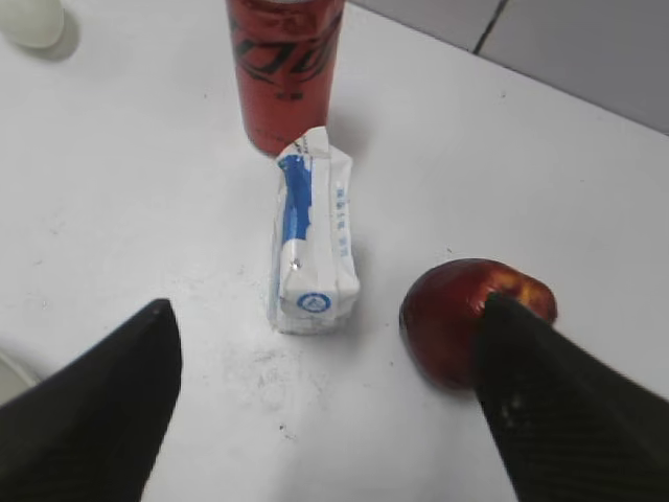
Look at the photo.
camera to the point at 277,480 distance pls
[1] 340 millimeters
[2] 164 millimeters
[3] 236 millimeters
[3] 236 millimeters
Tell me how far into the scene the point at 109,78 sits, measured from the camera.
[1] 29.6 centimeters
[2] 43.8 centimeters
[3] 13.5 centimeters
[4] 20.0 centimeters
[1] 29.6 centimeters
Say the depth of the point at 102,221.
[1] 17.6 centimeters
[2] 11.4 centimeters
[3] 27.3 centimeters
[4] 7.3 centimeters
[3] 27.3 centimeters
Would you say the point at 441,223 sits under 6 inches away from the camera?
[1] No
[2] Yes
[1] No
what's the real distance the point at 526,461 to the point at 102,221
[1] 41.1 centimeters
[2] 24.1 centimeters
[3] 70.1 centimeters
[2] 24.1 centimeters
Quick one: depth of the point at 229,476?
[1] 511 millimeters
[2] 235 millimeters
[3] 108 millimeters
[2] 235 millimeters
